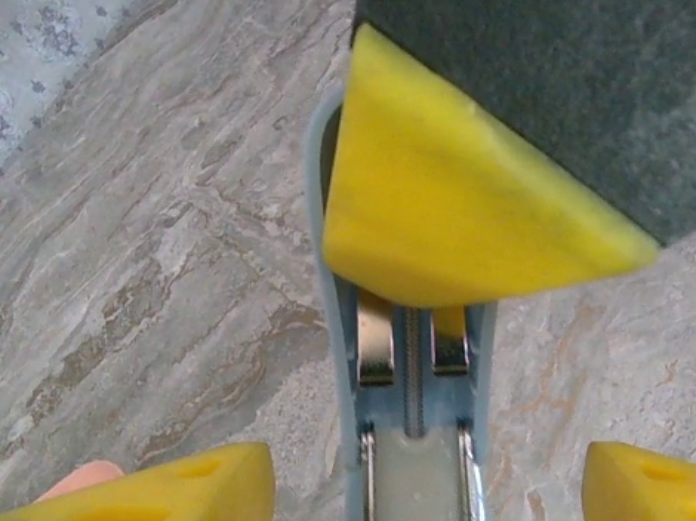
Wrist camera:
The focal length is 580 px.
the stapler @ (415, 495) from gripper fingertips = 5 millimeters
